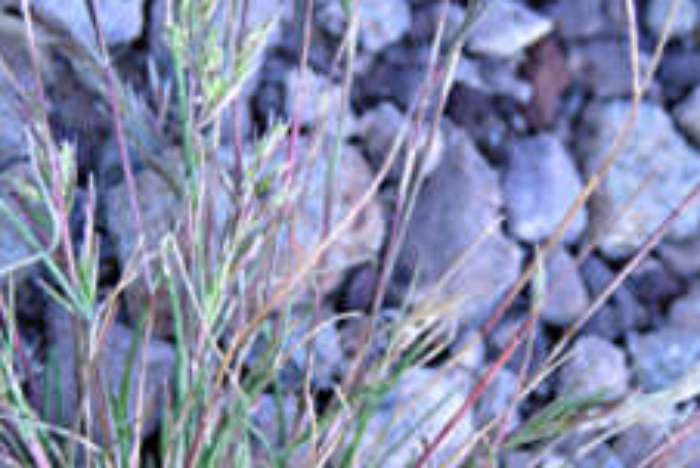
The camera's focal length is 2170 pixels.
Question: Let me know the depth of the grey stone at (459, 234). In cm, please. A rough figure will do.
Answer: ~35 centimeters

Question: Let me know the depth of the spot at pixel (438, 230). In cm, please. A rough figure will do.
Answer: ~35 centimeters

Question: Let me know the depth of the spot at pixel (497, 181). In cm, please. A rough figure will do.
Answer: ~36 centimeters

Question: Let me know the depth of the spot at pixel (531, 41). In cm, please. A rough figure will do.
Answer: ~38 centimeters

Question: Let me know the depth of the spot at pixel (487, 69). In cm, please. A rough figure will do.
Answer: ~37 centimeters

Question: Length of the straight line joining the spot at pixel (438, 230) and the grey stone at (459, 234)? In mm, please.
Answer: ~4 millimeters

